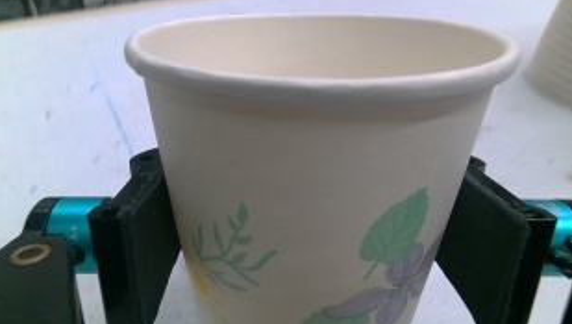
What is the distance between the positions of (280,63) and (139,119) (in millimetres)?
136

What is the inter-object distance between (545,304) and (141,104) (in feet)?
0.688

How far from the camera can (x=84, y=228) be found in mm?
77

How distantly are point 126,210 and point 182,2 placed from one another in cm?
32.0

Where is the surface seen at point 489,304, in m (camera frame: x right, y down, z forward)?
(0.039, 0.028, 0.079)

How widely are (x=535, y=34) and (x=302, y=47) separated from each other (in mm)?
309

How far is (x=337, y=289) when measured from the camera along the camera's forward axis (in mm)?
71

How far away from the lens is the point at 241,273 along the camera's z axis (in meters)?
0.073

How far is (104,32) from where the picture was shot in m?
0.298

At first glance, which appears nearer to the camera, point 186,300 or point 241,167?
point 241,167

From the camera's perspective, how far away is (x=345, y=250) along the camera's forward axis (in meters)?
0.067

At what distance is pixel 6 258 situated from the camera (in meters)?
0.062

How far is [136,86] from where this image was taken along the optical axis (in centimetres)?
24.1

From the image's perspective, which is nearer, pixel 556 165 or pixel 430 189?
pixel 430 189

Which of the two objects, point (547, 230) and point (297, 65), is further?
point (297, 65)

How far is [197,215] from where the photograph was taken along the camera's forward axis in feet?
0.240

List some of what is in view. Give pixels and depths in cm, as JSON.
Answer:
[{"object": "cup", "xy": [319, 178], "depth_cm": 5.9}]

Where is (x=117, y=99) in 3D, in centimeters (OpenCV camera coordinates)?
(-9.8, -3.7, 23.0)
